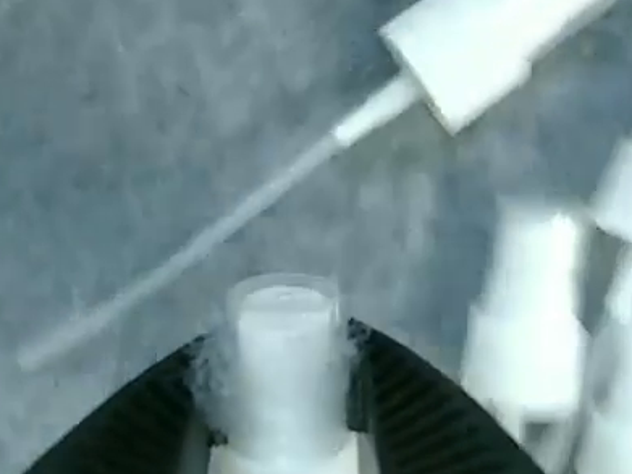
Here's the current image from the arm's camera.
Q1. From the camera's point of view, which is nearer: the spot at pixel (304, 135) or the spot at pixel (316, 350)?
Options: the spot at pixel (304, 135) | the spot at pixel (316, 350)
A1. the spot at pixel (316, 350)

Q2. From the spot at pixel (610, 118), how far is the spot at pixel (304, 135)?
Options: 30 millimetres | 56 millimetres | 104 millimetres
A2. 56 millimetres

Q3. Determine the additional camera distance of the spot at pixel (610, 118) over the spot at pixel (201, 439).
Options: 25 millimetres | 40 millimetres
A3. 25 millimetres

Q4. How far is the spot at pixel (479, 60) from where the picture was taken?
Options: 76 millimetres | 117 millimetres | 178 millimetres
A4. 117 millimetres

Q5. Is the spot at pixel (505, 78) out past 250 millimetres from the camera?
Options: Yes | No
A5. No

